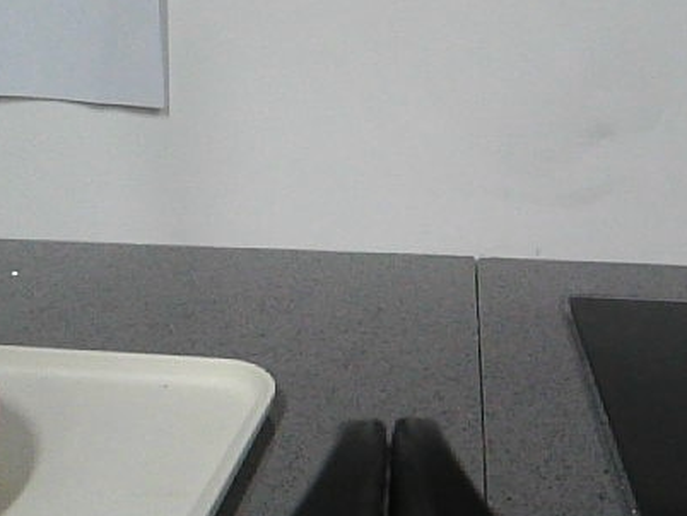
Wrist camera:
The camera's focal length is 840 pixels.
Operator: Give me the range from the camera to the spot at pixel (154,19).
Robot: ~62.3 cm.
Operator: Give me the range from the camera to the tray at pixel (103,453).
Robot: ~37.0 cm.
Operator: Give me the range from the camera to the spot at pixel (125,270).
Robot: ~62.4 cm.
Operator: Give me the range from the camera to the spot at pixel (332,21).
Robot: ~61.3 cm.
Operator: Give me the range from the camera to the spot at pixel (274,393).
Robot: ~41.9 cm.
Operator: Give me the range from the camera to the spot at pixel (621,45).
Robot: ~59.2 cm.
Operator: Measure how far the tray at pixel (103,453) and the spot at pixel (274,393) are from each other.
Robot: ~8.6 cm.
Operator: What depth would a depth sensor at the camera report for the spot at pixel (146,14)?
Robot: ~62.3 cm.
